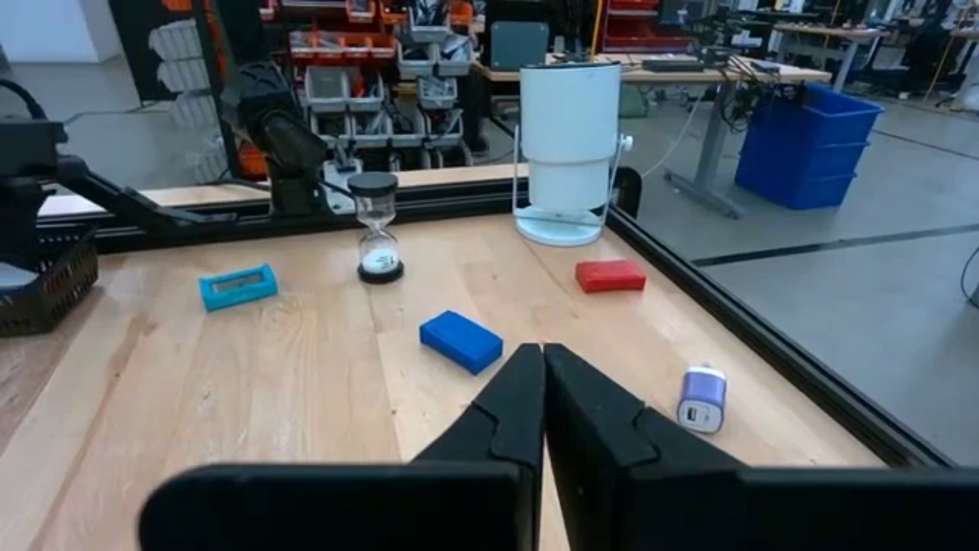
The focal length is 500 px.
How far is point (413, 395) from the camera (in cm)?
36.1
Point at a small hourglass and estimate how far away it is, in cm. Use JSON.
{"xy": [377, 230], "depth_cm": 48.2}
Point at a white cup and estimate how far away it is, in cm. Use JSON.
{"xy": [569, 141], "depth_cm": 51.3}
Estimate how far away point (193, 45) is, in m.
2.250
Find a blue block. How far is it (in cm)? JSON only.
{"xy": [461, 340], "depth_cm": 39.1}
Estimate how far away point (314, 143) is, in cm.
53.9
